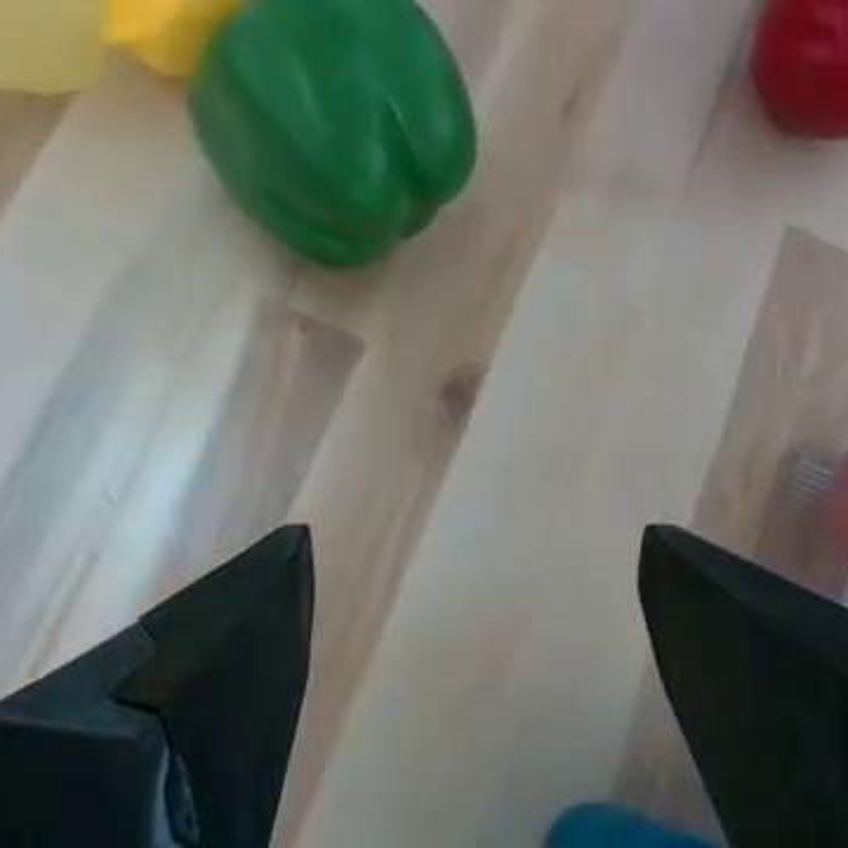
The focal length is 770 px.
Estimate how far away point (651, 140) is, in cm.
29.9
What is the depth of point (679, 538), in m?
0.10
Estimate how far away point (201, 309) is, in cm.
26.3
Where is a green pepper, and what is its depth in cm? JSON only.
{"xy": [330, 95], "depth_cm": 20.9}
